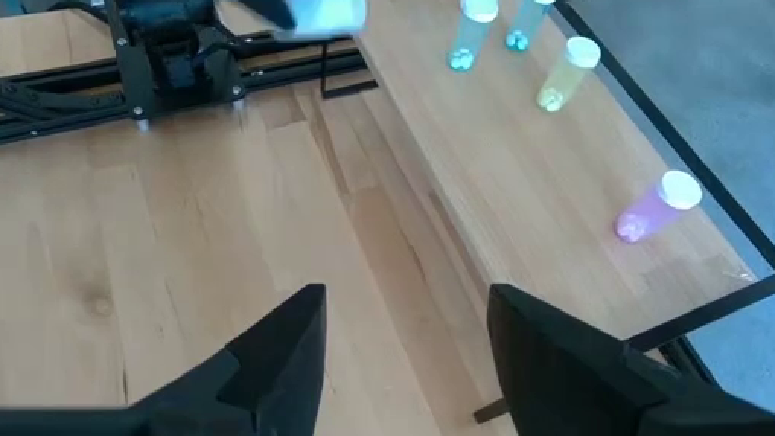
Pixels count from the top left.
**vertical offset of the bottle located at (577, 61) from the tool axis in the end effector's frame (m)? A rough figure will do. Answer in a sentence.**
Looking through the wrist camera, the vertical separation between the gripper's forward line and the bottle located at (577, 61) is 0.04 m up.

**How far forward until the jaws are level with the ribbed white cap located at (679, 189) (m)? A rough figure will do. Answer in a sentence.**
Looking down the gripper's axis, the fingertips are behind the ribbed white cap located at (679, 189) by 0.20 m.

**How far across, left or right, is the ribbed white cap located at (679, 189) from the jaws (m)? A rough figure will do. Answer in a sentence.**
Compared with the fingertips, the ribbed white cap located at (679, 189) sits off to the side by 0.20 m to the right.

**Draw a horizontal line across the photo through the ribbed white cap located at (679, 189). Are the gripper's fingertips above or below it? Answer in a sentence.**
The gripper's fingertips appear below the ribbed white cap located at (679, 189) in the photo.

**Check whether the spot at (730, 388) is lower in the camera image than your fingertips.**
Yes.

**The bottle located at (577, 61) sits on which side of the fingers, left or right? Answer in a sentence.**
Relative to the gripper, the bottle located at (577, 61) is on the right.

